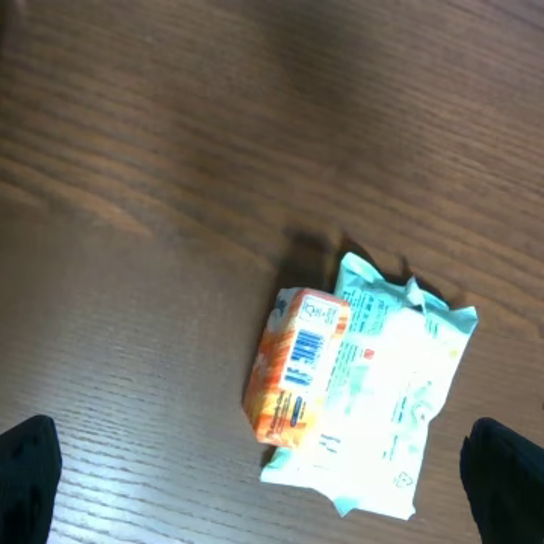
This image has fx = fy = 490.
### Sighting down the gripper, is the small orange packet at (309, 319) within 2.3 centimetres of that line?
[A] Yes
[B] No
B

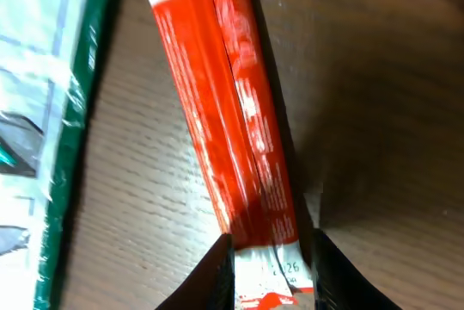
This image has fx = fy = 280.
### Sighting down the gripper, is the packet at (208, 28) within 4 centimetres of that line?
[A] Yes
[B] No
B

